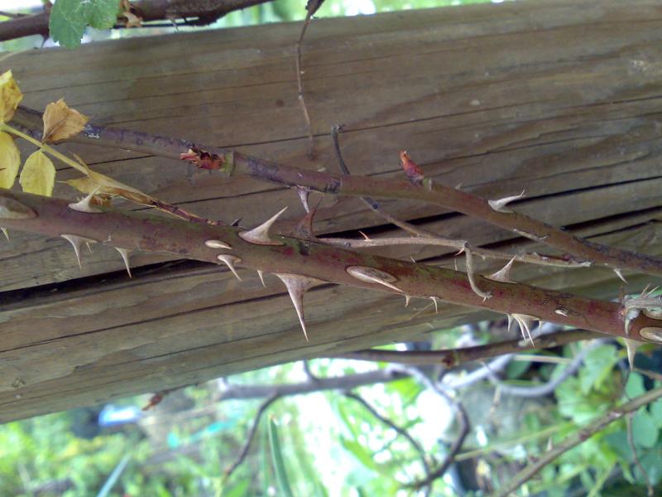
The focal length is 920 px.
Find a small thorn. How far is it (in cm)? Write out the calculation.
Pixel: (298, 292)
Edges: (294, 274), (307, 340)
Span in pixels = √((307 - 294)² + (340 - 274)²) = 67 px
Real span ≈ 1.7 cm
Distance from the camera = focal length × real span / span in pixels = 920 × 1.7 / 67 = 23.3 cm
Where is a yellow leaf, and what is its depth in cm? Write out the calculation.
Pixel: (38, 175)
Edges: (37, 150), (38, 194)
Span in pixels = √((38 - 37)² + (194 - 150)²) = 44 px
Real span ≈ 1.1 cm
Distance from the camera = focal length × real span / span in pixels = 920 × 1.1 / 44 = 23.0 cm
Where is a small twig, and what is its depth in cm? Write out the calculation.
Pixel: (467, 352)
Edges: (333, 357), (602, 335)
Span in pixels = √((602 - 333)² + (357 - 335)²) = 270 px
Real span ≈ 10.1 cm
Distance from the camera = focal length × real span / span in pixels = 920 × 10.1 / 270 = 34.4 cm
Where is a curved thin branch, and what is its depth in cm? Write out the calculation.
Pixel: (371, 187)
Edges: (19, 113), (659, 262)
Span in pixels = √((659 - 19)² + (262 - 113)²) = 657 px
Real span ≈ 17.0 cm
Distance from the camera = focal length × real span / span in pixels = 920 × 17.0 / 657 = 23.8 cm
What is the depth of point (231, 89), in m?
0.263
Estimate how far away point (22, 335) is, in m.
0.253
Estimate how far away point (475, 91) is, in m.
0.275
